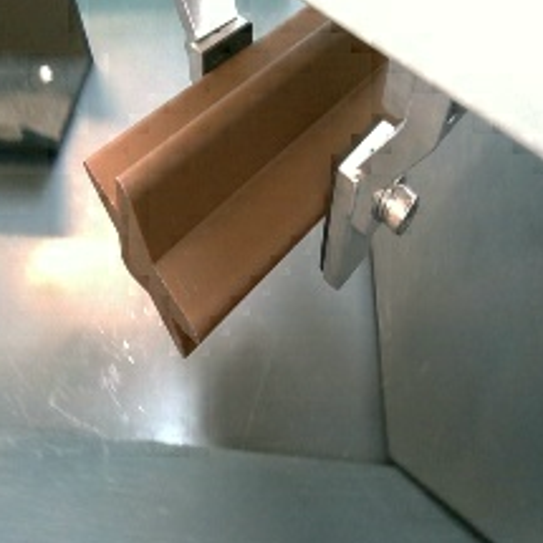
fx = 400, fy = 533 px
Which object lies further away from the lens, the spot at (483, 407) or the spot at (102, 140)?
The spot at (102, 140), it's more distant.
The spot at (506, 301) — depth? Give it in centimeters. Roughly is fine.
I'd estimate 16 cm.
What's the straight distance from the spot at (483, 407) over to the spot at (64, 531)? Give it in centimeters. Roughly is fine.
About 15 cm, straight-line.
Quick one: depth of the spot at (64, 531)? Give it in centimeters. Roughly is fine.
The spot at (64, 531) sits about 13 cm away.
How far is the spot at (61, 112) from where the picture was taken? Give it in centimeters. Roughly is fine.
Looks like 27 cm.
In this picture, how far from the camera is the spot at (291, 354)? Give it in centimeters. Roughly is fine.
20 cm from the camera.
